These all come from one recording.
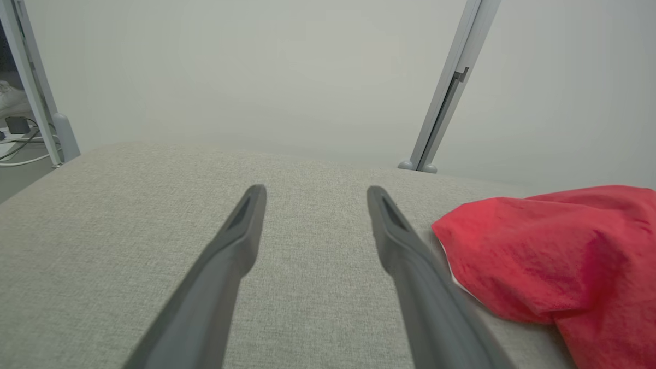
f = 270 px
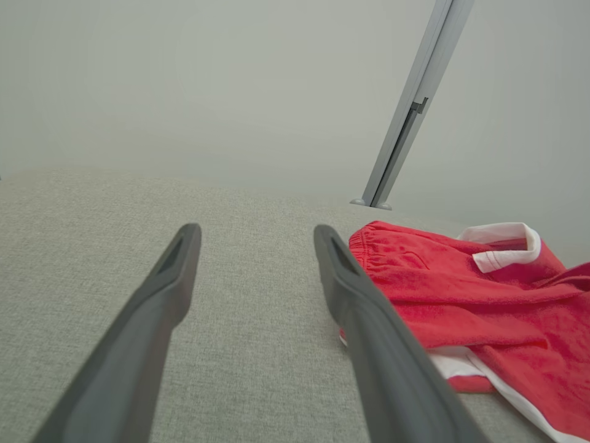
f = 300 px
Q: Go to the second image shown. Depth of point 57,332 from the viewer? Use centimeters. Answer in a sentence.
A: The distance between the lens and point 57,332 is 19.2 cm.
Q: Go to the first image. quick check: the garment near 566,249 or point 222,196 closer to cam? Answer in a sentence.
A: Checking the garment near 566,249 against point 222,196, the one with less depth is the garment near 566,249.
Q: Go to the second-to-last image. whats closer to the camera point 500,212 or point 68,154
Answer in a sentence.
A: The nearer to the camera, of point 500,212 and point 68,154, is point 500,212.
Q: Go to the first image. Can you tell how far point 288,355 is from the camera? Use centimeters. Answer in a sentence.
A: From where the picture was taken, point 288,355 is about 18.4 cm away.
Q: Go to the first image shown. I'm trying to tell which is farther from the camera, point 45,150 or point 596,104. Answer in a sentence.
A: Ranking point 45,150 and point 596,104 by depth, the farther comes out as point 45,150.
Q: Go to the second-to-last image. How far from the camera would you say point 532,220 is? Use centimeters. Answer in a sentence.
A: From the lens, point 532,220 is about 23.8 cm away.
